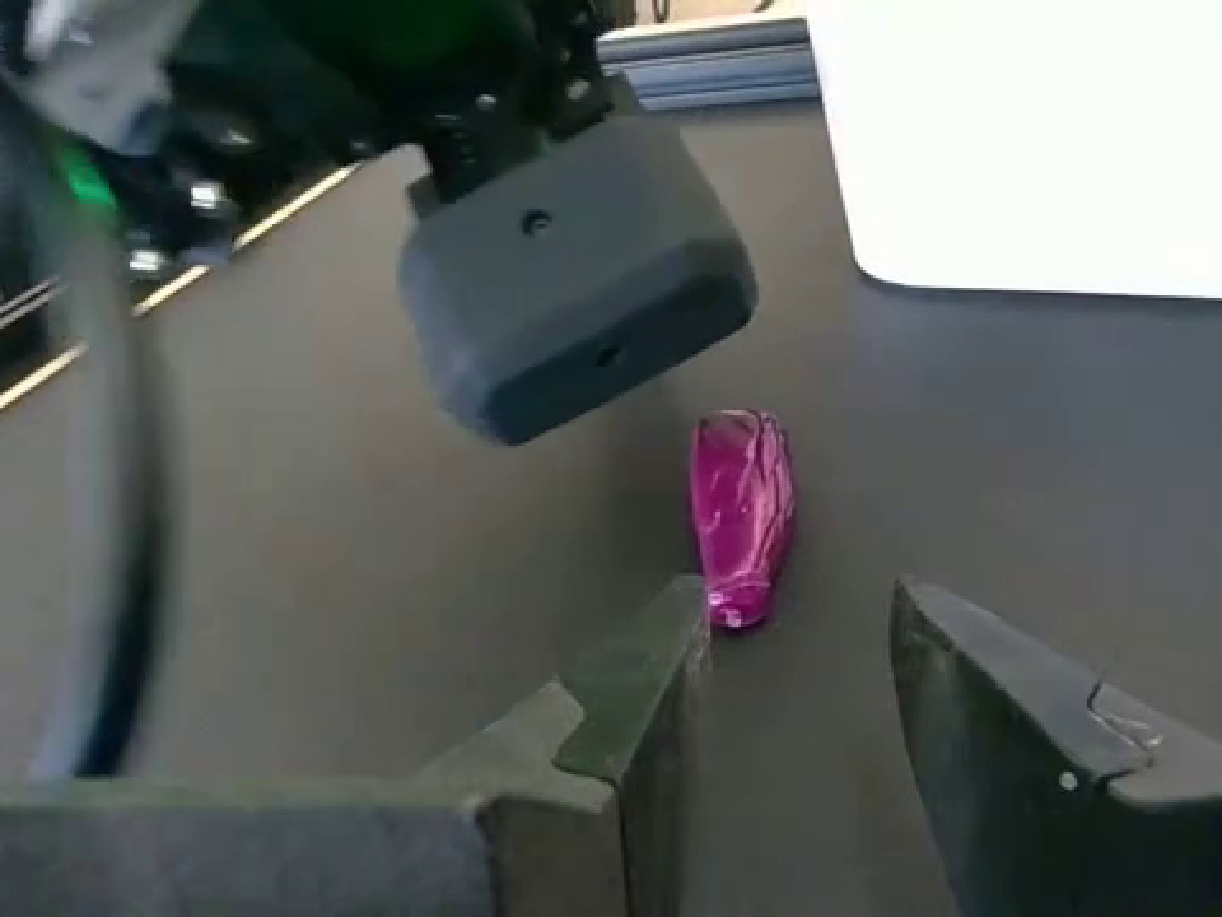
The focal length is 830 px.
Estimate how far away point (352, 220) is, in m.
0.37
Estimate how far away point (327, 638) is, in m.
0.18
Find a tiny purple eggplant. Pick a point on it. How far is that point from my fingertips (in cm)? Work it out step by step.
Where the fingertips would meet: pixel (804, 610), depth ≈ 11.0 cm
Tiny purple eggplant: pixel (747, 518), depth ≈ 15.9 cm
Forward = object depth - fingertip depth = 15.9 - 11.0 = 4.9 cm
Right of the fingertips ≈ -0.6 cm
Down from the fingertips ≈ -0.9 cm
Distance = √(forward² + right² + down²) = √(4.9² + (-0.6)² + (-0.9)²) = 5.0 cm
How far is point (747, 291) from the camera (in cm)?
14.8
